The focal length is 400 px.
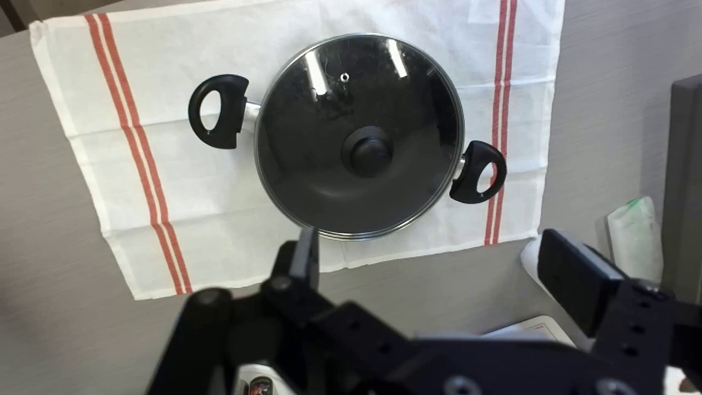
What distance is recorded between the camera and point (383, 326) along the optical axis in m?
0.091

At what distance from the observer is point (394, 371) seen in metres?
0.078

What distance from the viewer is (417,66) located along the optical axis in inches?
17.45

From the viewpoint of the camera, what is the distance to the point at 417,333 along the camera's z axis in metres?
0.747

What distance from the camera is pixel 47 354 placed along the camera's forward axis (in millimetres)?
647

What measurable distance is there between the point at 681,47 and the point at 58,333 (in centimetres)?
105.5

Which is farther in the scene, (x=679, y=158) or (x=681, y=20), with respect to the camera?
(x=679, y=158)

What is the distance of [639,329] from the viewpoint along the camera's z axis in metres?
0.091

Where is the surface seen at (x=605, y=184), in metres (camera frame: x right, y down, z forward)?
(0.430, -0.024, 0.683)

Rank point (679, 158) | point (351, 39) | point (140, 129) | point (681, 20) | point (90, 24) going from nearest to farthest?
point (351, 39) < point (90, 24) < point (140, 129) < point (681, 20) < point (679, 158)

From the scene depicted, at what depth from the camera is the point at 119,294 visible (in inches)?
24.56

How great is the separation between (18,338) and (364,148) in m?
0.624

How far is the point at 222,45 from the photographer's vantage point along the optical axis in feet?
1.673

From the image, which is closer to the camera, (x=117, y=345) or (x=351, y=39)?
(x=351, y=39)

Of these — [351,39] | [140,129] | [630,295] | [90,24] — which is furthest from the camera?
[140,129]

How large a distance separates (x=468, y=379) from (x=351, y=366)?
0.078 feet

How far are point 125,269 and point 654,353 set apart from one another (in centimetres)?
66.4

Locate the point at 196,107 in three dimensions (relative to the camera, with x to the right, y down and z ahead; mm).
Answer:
(-165, -96, 427)

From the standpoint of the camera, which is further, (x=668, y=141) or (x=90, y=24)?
(x=668, y=141)

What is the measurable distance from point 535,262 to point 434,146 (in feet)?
1.113

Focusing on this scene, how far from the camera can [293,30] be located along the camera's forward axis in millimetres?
515

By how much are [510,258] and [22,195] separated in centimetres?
75.1

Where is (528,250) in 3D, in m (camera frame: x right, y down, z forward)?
(0.307, 0.091, 0.698)
